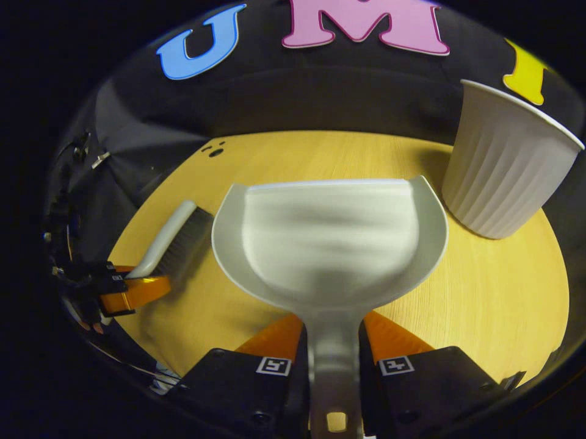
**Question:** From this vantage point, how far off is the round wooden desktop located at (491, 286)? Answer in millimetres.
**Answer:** 134 mm from the camera.

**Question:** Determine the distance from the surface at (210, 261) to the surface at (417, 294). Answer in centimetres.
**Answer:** Straight line: 27.4 cm.

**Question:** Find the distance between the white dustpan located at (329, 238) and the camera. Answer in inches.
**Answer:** Its depth is about 7.2 in.

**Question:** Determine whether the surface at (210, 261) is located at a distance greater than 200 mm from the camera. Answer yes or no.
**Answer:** Yes

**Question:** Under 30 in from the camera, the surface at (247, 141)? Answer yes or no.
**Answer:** Yes

